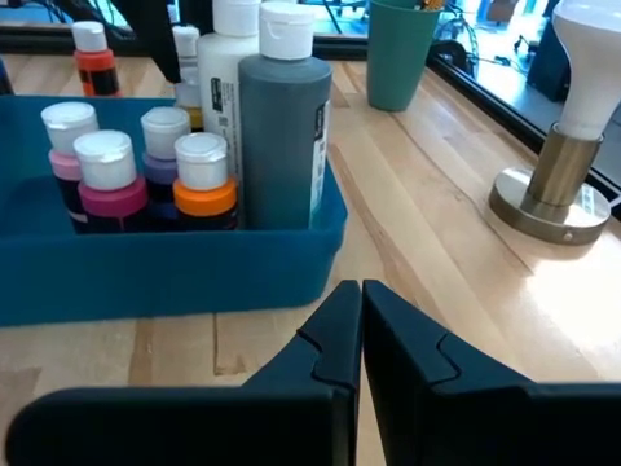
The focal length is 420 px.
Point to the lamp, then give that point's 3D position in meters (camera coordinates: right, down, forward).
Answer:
(597, 96), at (0.207, -0.098, 0.291)

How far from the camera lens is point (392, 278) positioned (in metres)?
0.295

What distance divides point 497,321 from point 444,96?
17.09 inches

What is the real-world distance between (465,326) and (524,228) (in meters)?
0.132

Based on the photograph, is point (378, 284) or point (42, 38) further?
point (42, 38)

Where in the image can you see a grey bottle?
(286, 130)

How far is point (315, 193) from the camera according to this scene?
0.248 meters

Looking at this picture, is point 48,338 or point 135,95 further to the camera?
point 135,95

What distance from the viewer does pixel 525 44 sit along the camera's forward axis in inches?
162.97

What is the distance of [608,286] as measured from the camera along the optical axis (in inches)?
11.86

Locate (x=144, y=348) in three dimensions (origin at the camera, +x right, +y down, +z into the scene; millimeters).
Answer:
(-93, 65, 240)

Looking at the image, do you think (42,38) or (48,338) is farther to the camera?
(42,38)

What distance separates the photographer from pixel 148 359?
235 mm

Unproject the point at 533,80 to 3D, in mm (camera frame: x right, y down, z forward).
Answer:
(1923, -1308, 3515)

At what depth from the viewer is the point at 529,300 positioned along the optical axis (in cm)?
28.6

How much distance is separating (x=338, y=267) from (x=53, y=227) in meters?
0.213

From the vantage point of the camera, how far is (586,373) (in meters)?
0.241

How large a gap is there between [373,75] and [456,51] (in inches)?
11.23

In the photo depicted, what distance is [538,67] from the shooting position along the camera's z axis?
136.02 inches
